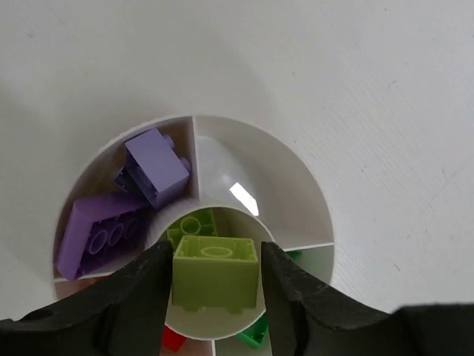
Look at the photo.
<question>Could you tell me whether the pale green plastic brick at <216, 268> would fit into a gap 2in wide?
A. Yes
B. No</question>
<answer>A</answer>
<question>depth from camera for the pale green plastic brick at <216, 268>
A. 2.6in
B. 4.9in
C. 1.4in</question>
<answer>B</answer>
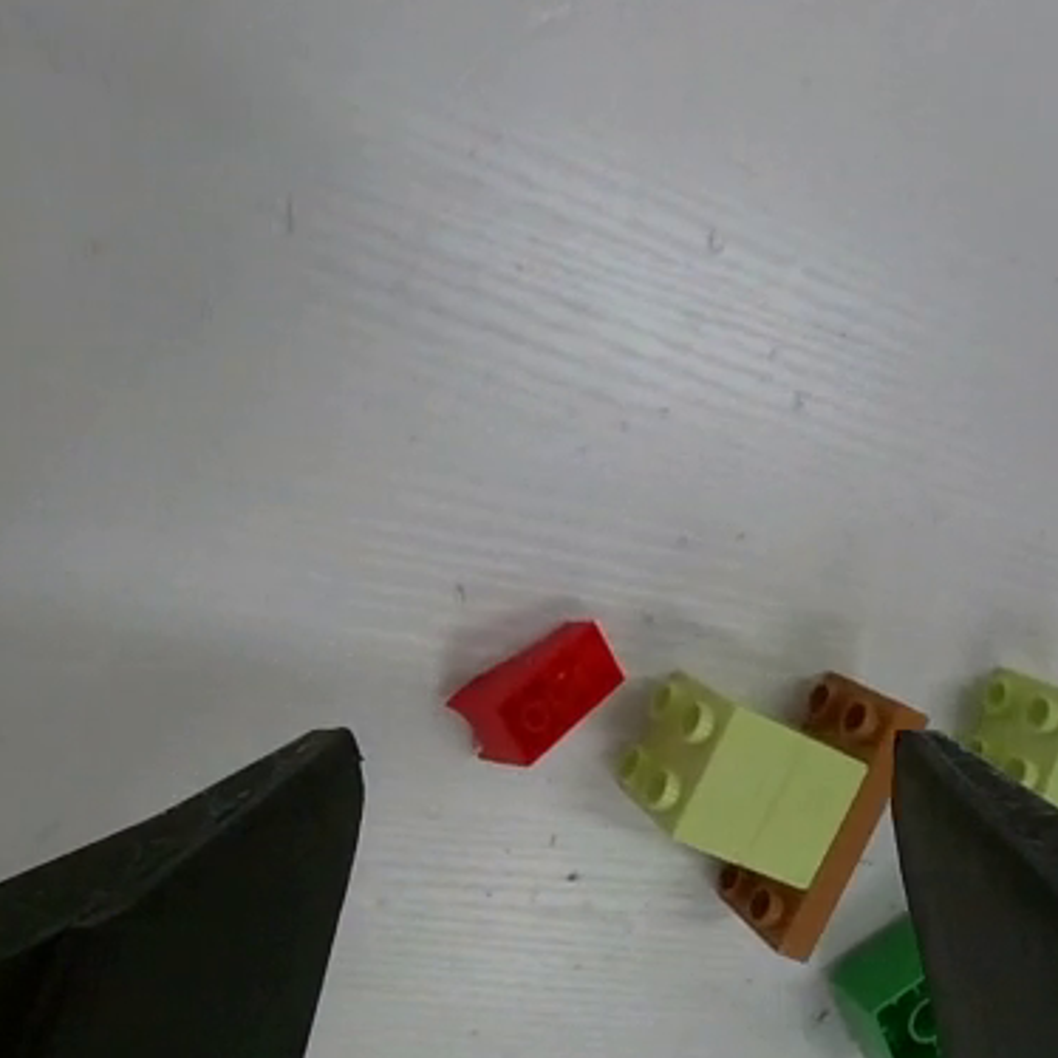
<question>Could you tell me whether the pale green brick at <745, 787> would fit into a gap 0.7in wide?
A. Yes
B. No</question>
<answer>B</answer>
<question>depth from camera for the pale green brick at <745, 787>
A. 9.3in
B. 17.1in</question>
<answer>A</answer>
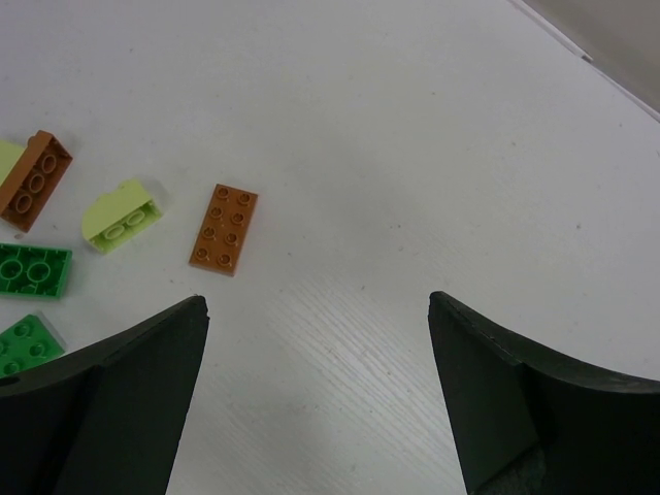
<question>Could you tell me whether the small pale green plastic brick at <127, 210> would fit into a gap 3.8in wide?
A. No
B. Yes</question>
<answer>B</answer>
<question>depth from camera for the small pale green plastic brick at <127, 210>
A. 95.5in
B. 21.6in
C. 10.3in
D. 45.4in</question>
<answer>C</answer>
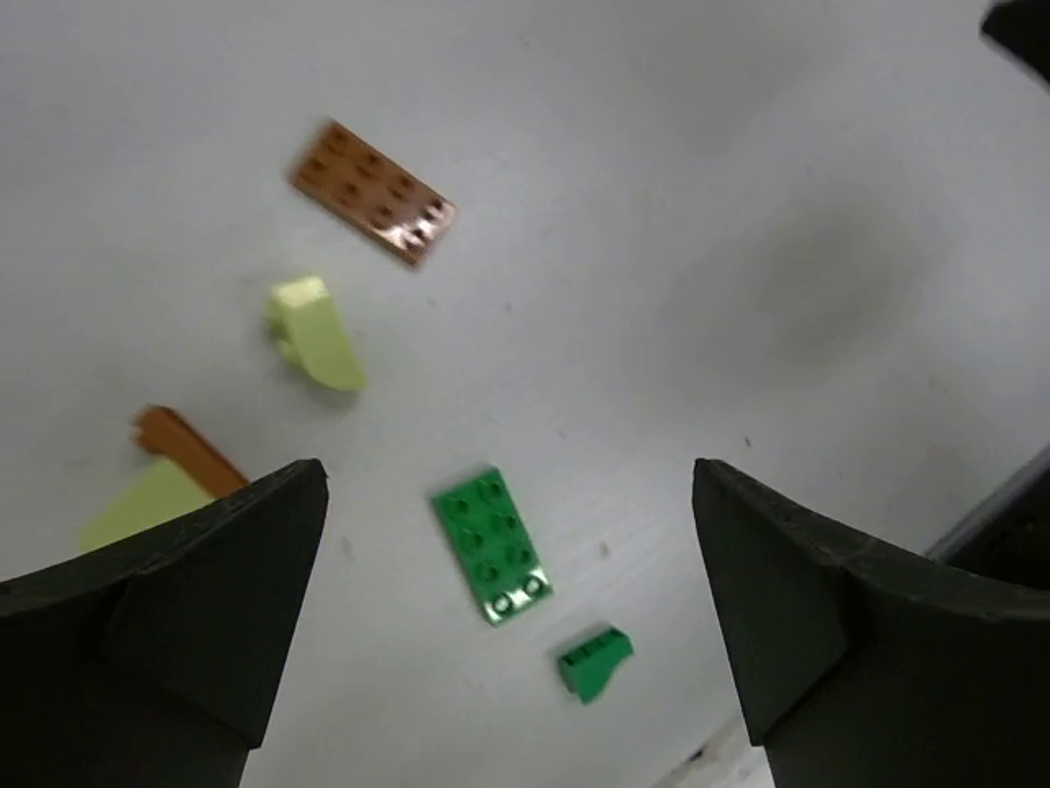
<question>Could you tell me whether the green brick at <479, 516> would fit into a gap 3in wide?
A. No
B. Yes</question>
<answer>B</answer>
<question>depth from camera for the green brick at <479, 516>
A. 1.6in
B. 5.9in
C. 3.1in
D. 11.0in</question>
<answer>D</answer>
